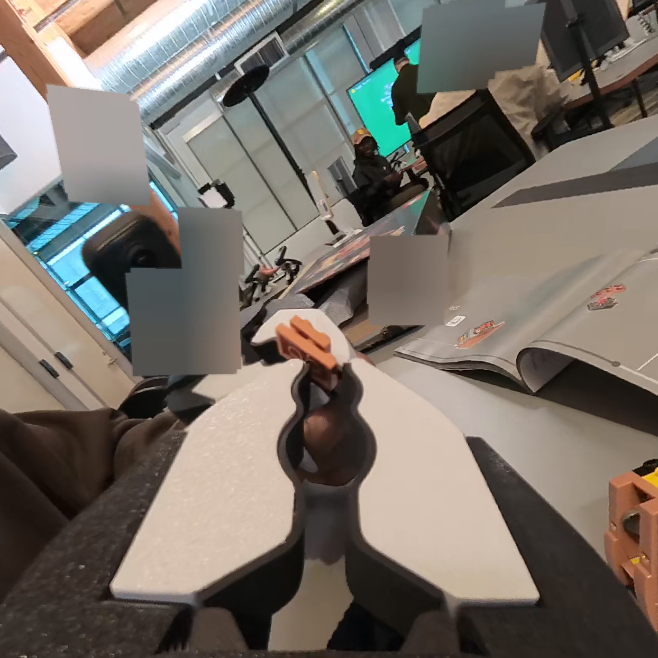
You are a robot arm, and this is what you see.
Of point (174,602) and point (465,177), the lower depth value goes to point (174,602).
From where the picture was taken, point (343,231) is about two hundred sixty-nine centimetres away.
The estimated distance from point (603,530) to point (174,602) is eighteen centimetres.
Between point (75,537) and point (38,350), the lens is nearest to point (75,537).
